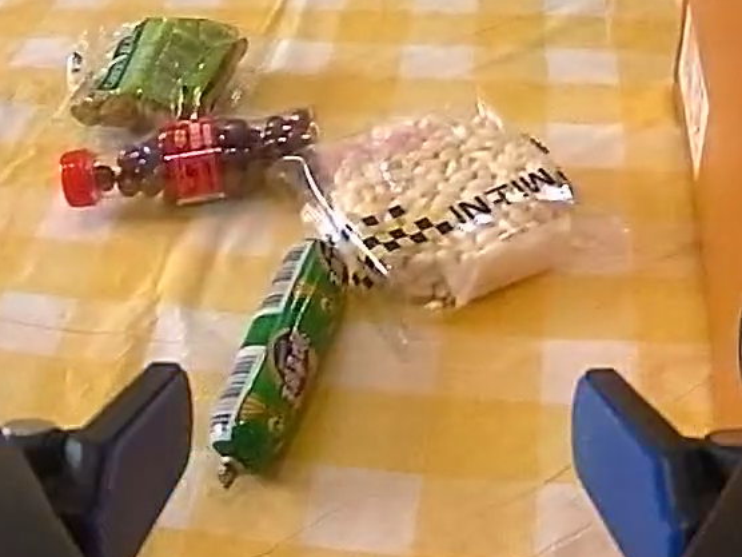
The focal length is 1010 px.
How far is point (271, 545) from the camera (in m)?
0.254
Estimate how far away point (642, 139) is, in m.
0.382
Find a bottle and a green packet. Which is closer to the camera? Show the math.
Bottle: pixel (211, 156), depth: about 34.8 cm
Green packet: pixel (292, 331), depth: about 28.8 cm
Comparison: 28.8 < 34.8
Closer to the camera: green packet
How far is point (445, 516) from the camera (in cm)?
25.9
